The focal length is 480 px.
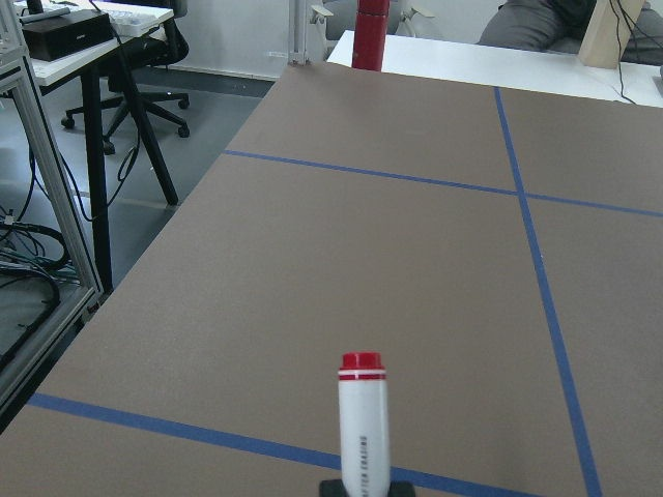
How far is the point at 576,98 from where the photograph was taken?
897mm

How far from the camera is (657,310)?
1.541 feet

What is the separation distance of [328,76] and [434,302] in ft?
1.968

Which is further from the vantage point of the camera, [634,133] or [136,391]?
[634,133]

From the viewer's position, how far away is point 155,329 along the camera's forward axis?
41.4 cm

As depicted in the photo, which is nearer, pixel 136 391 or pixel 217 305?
pixel 136 391

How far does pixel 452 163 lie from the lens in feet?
2.216

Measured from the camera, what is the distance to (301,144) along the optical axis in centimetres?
69.2

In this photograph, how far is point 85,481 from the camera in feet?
1.022

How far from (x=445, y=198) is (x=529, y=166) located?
16.7 centimetres

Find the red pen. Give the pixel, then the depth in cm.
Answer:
[361,429], 15.1 cm

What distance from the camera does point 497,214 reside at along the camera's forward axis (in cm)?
58.3

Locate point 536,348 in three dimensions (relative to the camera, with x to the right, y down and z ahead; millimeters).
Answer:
(180, 86, 423)

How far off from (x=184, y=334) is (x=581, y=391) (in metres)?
0.332

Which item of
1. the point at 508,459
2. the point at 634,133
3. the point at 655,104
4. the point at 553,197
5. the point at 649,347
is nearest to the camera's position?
the point at 508,459

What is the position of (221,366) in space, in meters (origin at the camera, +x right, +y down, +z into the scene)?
(-0.089, 0.093, 0.388)

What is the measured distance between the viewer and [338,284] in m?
0.471

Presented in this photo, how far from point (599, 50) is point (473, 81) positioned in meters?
0.461
